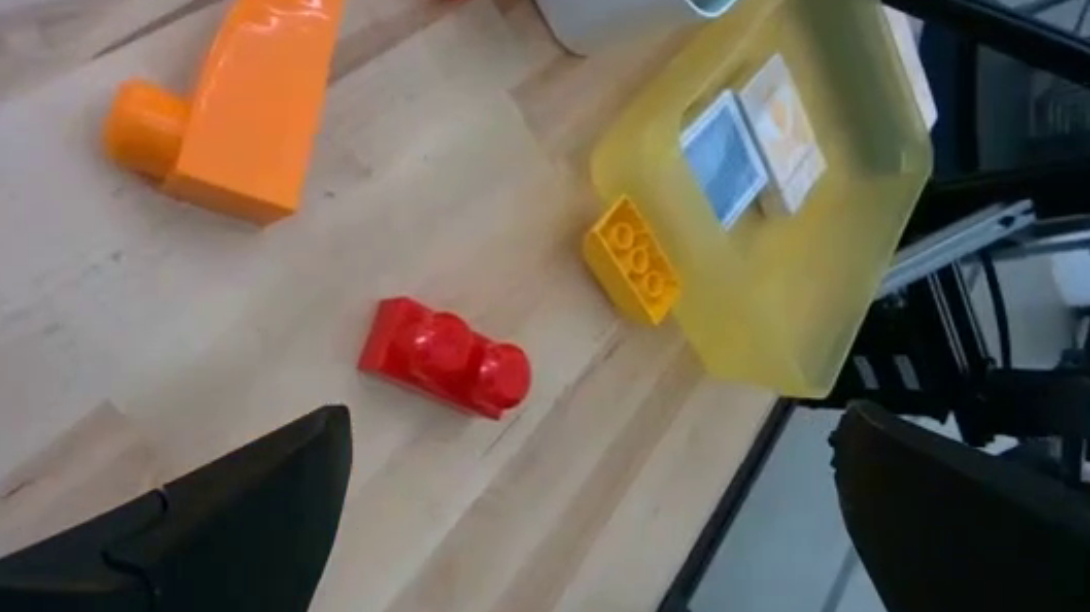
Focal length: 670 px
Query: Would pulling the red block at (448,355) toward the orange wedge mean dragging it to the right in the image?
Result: no
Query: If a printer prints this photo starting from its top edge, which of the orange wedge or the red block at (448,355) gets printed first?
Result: the orange wedge
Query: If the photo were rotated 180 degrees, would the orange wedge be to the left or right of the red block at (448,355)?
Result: right
